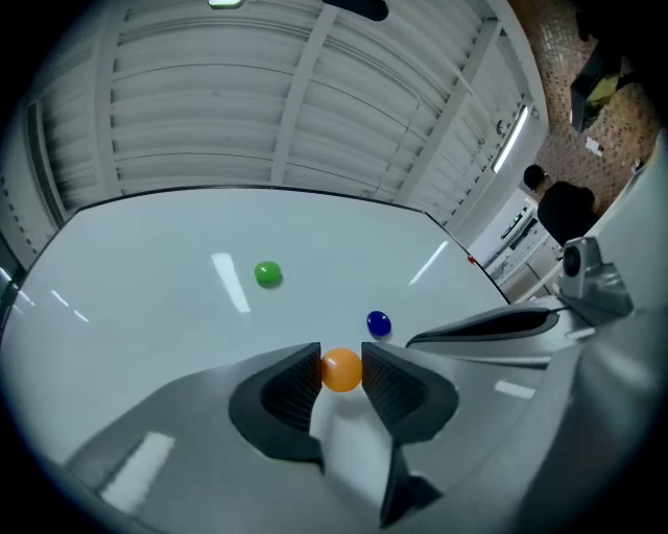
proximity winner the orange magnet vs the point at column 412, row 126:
the orange magnet
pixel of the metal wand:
no metal wand in view
